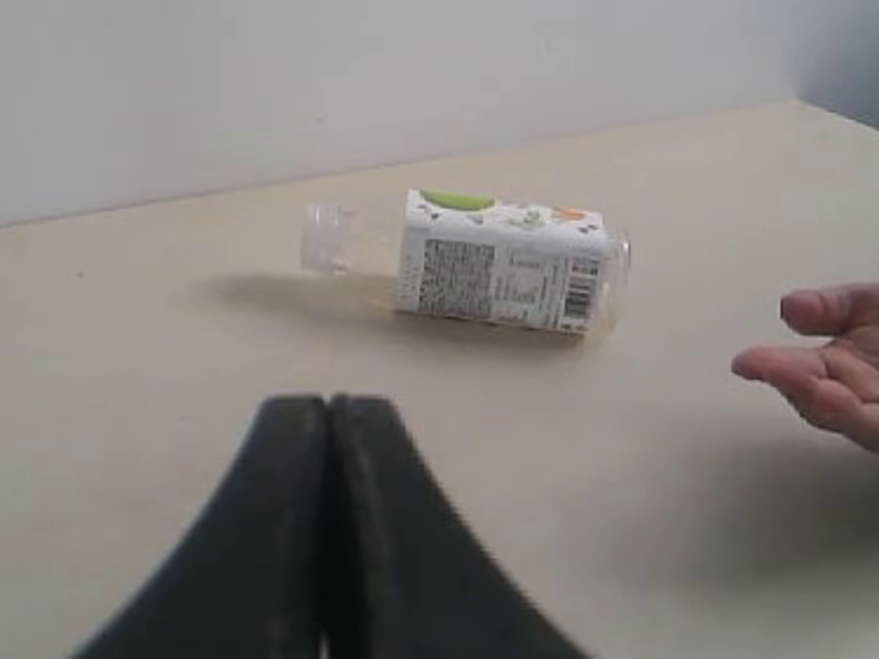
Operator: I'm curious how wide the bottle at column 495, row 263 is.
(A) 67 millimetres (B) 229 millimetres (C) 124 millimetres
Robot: A
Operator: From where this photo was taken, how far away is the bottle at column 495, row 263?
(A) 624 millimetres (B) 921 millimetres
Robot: A
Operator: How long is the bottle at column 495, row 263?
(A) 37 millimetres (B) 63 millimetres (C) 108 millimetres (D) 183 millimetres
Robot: D
